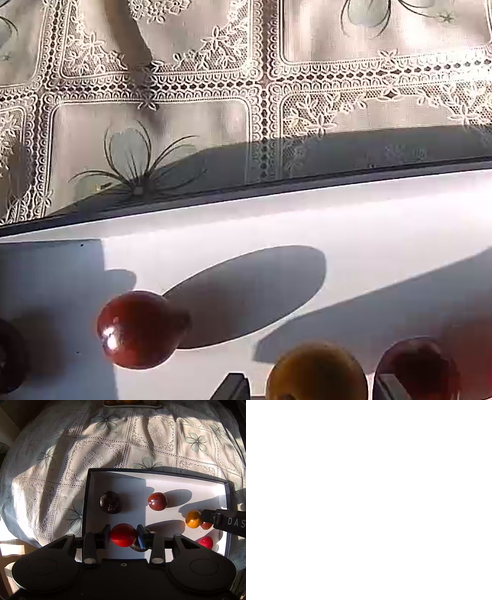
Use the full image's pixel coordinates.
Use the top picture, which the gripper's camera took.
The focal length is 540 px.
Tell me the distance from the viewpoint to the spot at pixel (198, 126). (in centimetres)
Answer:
About 29.5 centimetres
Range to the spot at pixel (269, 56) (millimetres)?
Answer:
About 292 millimetres
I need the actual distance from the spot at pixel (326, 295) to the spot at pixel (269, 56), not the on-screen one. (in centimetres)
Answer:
About 13.6 centimetres
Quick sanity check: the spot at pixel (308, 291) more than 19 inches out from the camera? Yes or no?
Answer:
No
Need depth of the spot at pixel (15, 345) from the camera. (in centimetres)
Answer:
About 25.0 centimetres
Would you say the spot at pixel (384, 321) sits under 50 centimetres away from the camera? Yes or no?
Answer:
Yes
